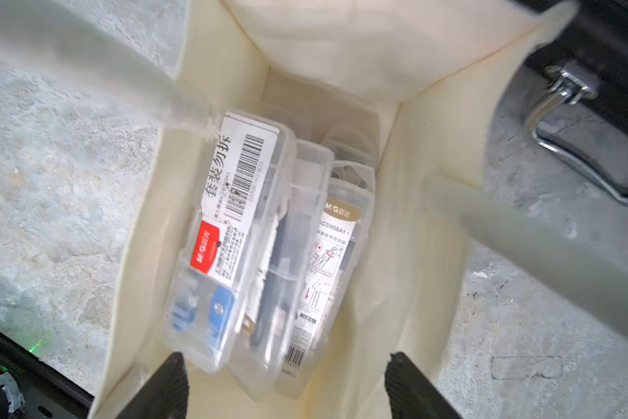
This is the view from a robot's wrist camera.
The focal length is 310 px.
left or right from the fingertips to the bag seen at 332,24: Right
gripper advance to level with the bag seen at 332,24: 7.3 cm
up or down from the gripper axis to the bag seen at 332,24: Up
